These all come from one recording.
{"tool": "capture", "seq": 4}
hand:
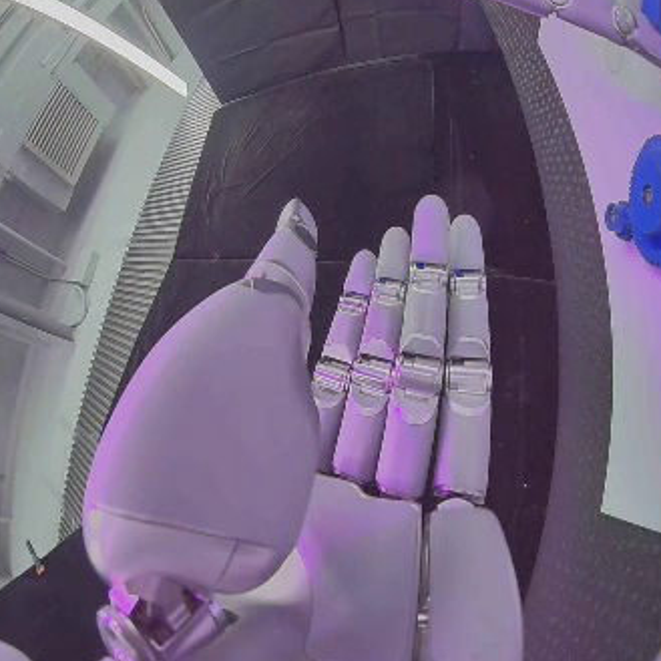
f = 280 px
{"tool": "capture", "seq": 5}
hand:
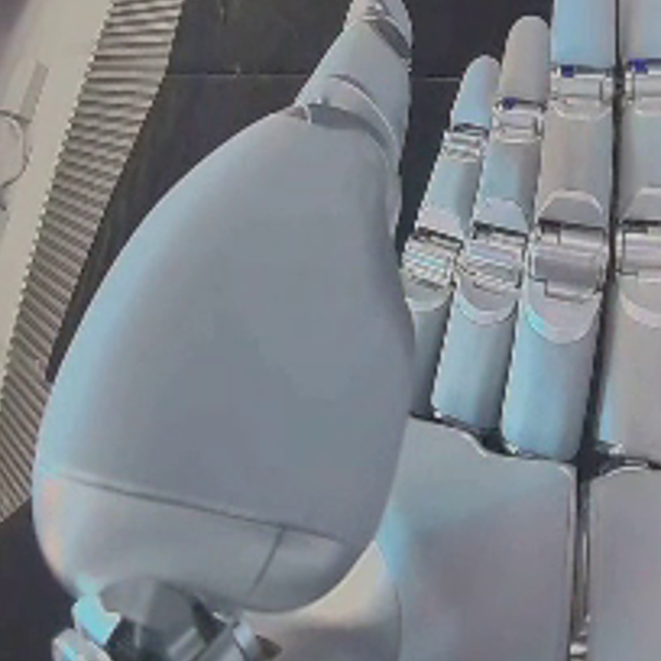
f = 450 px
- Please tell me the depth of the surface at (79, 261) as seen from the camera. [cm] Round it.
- Approximately 113 cm
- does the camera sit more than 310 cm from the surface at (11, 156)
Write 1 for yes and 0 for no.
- 0
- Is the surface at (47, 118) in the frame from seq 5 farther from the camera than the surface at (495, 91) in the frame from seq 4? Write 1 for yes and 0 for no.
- 1
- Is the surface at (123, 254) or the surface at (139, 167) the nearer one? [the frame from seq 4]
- The surface at (123, 254)
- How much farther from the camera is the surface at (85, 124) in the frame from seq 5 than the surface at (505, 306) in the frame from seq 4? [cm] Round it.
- 52 cm
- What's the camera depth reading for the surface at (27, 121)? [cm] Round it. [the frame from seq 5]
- Approximately 131 cm
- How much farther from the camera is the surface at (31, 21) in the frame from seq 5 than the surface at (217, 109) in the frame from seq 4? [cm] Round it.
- 21 cm
